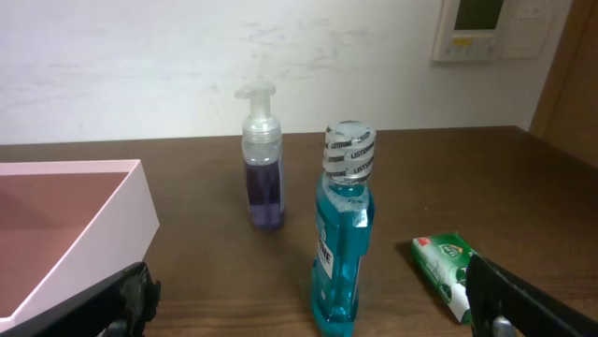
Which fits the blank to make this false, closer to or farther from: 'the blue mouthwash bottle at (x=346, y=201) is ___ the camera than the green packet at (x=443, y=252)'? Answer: farther from
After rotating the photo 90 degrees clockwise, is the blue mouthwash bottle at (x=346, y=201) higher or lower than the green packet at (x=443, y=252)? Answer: higher
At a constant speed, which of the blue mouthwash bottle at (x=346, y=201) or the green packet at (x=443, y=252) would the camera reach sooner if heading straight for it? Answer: the blue mouthwash bottle
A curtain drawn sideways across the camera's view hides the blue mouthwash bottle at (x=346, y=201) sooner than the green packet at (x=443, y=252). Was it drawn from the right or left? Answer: left
